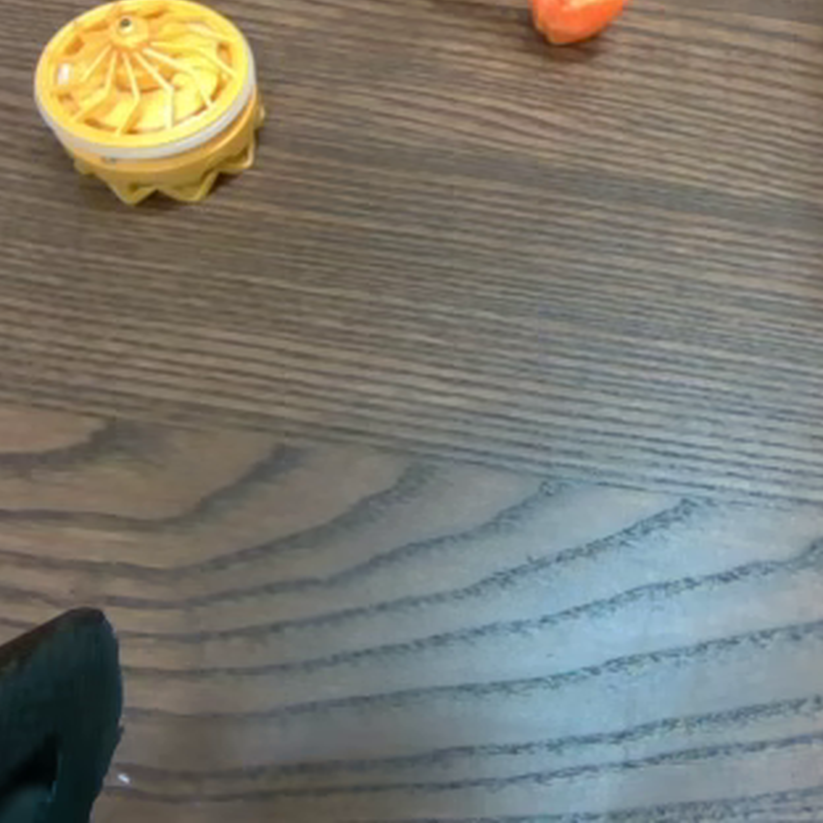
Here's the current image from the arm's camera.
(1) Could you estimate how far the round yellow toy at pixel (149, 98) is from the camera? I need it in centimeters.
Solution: About 20.2cm
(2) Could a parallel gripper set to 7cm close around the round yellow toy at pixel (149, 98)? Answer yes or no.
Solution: Yes
